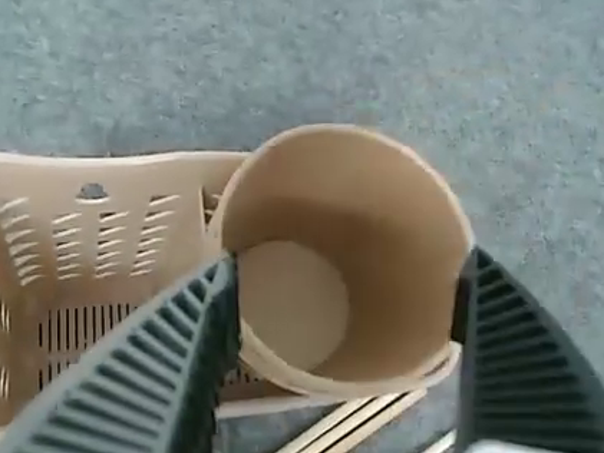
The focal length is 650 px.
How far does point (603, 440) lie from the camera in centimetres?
8.4

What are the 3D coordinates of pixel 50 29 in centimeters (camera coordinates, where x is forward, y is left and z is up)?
(36.9, 14.4, 11.3)

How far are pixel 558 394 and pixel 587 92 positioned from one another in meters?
0.430

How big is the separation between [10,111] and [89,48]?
0.058 metres

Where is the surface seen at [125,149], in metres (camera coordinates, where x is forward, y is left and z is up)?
(0.364, 0.099, 0.043)

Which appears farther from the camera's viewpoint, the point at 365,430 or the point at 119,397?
the point at 365,430

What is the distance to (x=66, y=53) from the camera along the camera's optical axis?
14.48 inches

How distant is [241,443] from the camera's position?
0.315m

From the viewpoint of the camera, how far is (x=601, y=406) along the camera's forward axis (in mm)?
90

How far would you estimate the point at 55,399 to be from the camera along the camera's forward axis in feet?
0.300

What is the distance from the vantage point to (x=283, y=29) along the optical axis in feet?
1.362

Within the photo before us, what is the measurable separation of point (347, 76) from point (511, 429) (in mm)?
357

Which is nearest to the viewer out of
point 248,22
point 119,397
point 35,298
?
point 119,397

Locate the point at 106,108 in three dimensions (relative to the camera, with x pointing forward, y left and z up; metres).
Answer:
(0.366, 0.111, 0.067)

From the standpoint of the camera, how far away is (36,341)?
299 millimetres

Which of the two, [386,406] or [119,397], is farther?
[386,406]

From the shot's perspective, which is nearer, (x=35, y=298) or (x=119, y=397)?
(x=119, y=397)

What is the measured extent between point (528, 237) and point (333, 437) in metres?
0.188

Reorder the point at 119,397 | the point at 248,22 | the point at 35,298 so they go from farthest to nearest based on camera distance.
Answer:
1. the point at 248,22
2. the point at 35,298
3. the point at 119,397

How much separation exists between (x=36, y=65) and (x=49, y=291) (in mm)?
139

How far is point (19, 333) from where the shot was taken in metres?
0.289

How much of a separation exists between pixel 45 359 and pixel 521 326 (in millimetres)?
248

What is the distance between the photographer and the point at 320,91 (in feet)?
1.354
